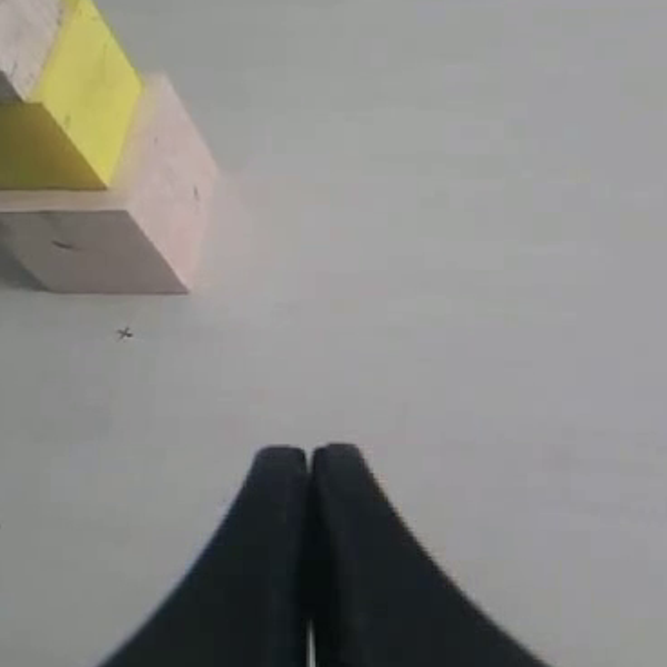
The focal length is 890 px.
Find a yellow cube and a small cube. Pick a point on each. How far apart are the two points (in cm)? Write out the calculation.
Yellow cube: at (57, 140), depth ≈ 36.2 cm
Small cube: at (129, 236), depth ≈ 40.5 cm
Difference across the image ≈ 4.3 cm
Depth difference = 40.5 - 36.2 = 4.3 cm
Straight-line distance = sqrt(difference across the image^2 + depth difference^2) = sqrt(4.3^2 + 4.3^2) = 6.1 cm
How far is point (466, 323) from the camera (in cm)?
40.3
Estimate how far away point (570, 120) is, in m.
0.444
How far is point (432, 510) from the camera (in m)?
0.365
